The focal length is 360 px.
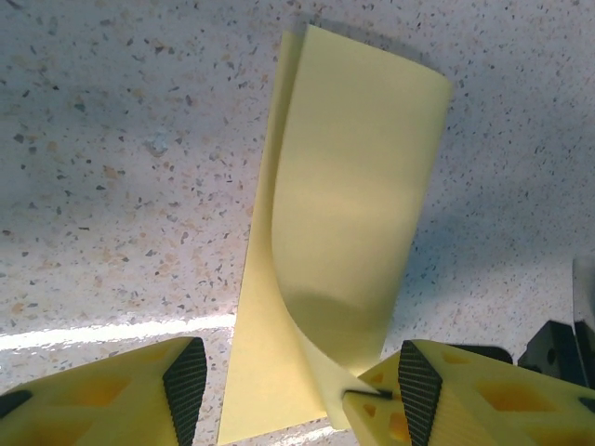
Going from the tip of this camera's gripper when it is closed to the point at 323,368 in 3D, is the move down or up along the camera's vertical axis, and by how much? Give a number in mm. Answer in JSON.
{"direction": "down", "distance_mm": 38}

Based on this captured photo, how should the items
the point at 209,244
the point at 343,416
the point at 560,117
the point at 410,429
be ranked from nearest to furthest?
the point at 410,429 → the point at 209,244 → the point at 343,416 → the point at 560,117

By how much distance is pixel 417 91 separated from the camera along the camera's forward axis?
0.184 meters

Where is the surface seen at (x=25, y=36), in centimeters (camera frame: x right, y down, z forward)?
(-8.0, -5.5, 10.6)

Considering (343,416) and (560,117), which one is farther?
(560,117)

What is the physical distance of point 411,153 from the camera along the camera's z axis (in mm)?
190

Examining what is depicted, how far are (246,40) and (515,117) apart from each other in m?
0.189

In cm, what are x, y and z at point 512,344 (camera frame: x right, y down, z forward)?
(18.4, 10.4, 30.6)

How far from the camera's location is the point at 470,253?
0.799 feet

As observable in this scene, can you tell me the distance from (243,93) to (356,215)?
80 millimetres

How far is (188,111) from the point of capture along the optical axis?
13.3cm

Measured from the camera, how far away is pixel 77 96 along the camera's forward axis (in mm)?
115

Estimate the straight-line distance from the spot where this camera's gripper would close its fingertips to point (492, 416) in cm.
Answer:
4.7

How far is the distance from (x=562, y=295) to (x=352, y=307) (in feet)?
0.855

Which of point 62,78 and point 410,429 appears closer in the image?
point 410,429

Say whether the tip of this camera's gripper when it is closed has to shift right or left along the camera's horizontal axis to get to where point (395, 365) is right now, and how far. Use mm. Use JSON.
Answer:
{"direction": "right", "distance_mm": 43}

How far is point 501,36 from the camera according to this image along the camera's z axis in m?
0.209

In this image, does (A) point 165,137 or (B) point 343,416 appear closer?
(A) point 165,137

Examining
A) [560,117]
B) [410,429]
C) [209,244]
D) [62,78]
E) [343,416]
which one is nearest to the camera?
[410,429]

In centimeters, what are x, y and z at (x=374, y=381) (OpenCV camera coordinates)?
(3.4, 7.1, 16.1)

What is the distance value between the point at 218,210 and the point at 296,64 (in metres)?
0.068

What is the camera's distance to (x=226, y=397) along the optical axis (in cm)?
17.0

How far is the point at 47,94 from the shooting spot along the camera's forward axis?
11.1 centimetres

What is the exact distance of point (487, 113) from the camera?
0.718 ft

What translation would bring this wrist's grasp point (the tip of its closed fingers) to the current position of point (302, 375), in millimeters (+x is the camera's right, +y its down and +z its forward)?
(1, 47, 98)

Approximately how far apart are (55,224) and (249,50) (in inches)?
3.69

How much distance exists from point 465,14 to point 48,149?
0.205m
